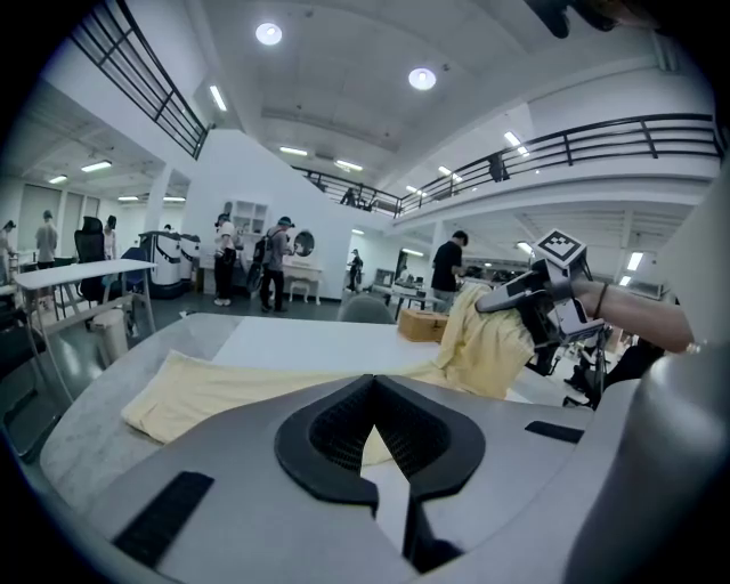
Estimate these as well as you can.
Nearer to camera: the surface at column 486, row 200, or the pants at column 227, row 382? pants at column 227, row 382
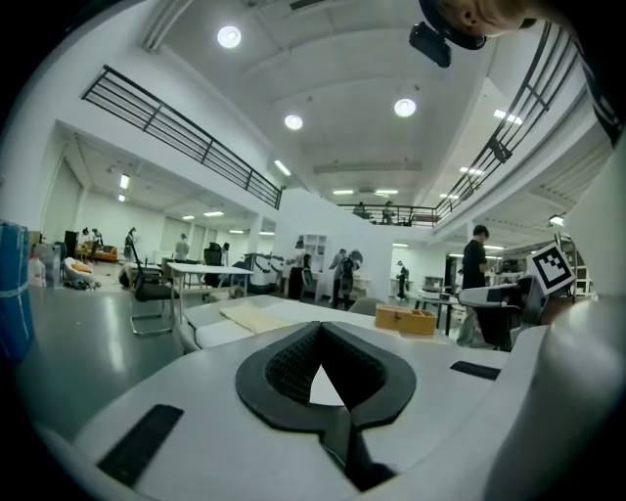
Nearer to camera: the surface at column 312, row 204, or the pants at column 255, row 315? pants at column 255, row 315
